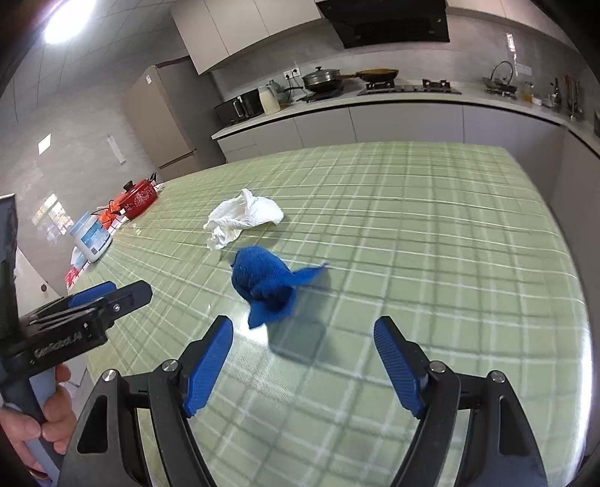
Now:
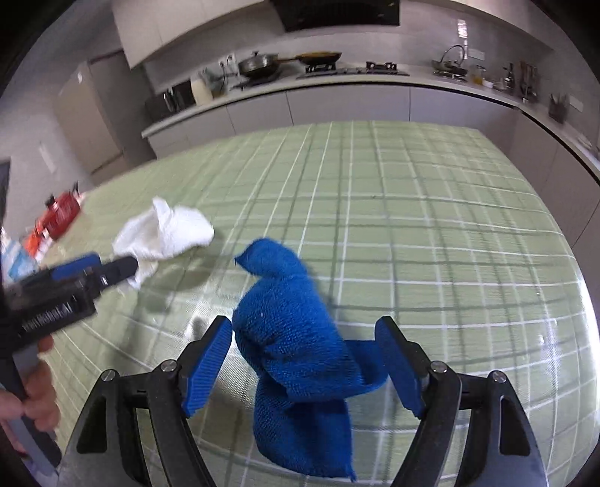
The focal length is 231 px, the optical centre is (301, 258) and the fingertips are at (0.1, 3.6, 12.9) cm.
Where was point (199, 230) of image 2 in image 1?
[274, 212]
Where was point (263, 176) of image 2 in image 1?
[321, 181]
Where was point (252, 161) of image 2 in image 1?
[314, 170]
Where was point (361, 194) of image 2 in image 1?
[388, 198]
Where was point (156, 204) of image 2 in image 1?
[245, 191]
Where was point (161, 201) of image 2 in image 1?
[247, 191]
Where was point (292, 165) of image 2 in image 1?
[343, 175]
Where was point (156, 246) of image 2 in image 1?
[243, 219]
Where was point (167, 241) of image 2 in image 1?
[251, 215]
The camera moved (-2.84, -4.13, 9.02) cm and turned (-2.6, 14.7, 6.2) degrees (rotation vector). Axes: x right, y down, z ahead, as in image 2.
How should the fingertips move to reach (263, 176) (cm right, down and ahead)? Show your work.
Same point in image 1: (321, 181)
Lens distortion: too large to triangulate
Depth by eye ≈ 26.7 cm
Right of the camera ≈ -4.7 cm
Down from the camera ≈ -10.0 cm
From the fingertips = (right, down, depth) - fingertips = (-4.7, -10.0, 26.7) - (0.1, 3.6, 12.9) = (-4.8, -13.6, 13.8) cm
Would the fingertips close on that exact spot? no
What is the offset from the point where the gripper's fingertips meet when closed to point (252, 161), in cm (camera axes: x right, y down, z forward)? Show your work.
Same point in image 1: (314, 170)
Lens distortion: small
Without the rotation = (314, 170) rotated by (2.6, -14.7, -6.2) degrees = (243, 158)
Shift in x = 243 - 252 = -9 px, too small to triangulate
Depth by eye ≈ 29.9 cm
Right of the camera ≈ -6.8 cm
Down from the camera ≈ -13.6 cm
From the fingertips = (right, down, depth) - fingertips = (-6.8, -13.6, 29.9) - (0.1, 3.6, 12.9) = (-6.9, -17.2, 17.0) cm
Would the fingertips close on that exact spot? no
